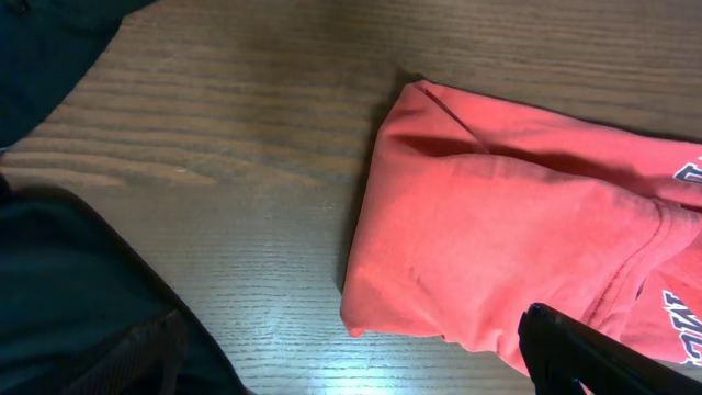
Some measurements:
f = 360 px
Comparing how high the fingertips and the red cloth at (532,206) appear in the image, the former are lower.
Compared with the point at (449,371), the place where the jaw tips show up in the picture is higher.
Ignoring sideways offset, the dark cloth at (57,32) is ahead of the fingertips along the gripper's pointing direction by 17.6 cm.
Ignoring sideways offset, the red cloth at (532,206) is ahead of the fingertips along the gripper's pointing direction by 13.3 cm.
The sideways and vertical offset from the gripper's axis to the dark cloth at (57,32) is 18.8 cm left and 6.8 cm up.
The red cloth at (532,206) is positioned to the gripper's right.
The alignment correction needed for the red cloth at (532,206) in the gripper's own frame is 11.6 cm right and 3.4 cm down.
